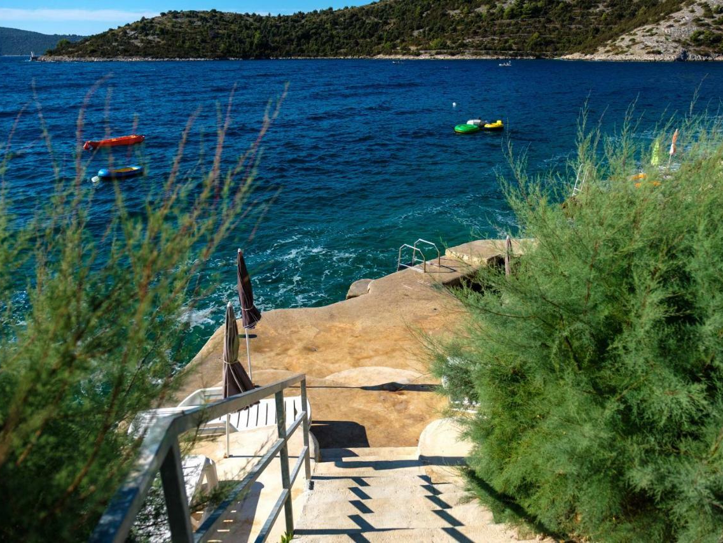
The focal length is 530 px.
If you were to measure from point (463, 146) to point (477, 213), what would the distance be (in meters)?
13.6

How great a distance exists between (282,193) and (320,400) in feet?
54.9

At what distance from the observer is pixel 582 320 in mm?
3620

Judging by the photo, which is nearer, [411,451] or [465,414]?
[465,414]

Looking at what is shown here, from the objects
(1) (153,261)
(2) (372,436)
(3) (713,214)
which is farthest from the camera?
(2) (372,436)

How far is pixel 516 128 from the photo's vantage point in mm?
37503

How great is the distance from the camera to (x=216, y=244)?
6.83 ft

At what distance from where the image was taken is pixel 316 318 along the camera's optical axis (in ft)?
35.2

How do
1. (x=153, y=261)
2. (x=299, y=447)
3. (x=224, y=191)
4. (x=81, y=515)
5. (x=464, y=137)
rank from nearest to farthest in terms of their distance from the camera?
(x=81, y=515)
(x=153, y=261)
(x=224, y=191)
(x=299, y=447)
(x=464, y=137)

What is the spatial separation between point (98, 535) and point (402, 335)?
9103 millimetres

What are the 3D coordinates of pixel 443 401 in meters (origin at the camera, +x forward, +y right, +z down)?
(7.75, 1.21, 1.93)

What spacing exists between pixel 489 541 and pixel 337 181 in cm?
2409

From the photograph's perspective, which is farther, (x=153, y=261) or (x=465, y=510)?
(x=465, y=510)

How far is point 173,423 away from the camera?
148 centimetres

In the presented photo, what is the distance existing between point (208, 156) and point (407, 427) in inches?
1068

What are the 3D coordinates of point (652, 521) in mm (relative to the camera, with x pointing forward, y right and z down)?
(3287, 1833, 1572)

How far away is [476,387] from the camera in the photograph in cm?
442

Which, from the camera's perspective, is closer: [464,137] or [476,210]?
[476,210]

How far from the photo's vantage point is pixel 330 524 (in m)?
3.97

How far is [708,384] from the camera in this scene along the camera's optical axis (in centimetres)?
322

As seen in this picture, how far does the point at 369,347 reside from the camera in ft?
32.0

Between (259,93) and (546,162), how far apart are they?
4229 cm

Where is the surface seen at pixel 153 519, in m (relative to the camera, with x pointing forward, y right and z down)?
(1.88, -0.74, 0.88)
